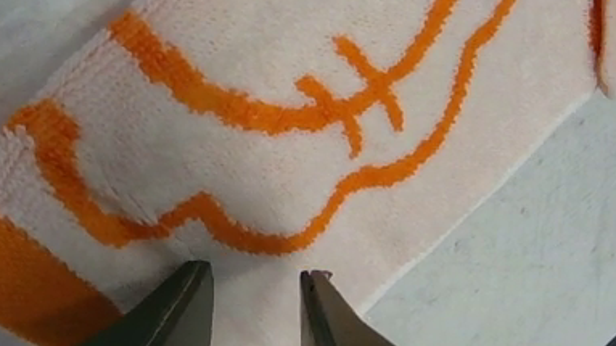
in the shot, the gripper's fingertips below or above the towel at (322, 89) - Below.
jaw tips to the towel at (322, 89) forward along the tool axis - 3 cm.
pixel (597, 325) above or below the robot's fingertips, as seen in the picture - Below.
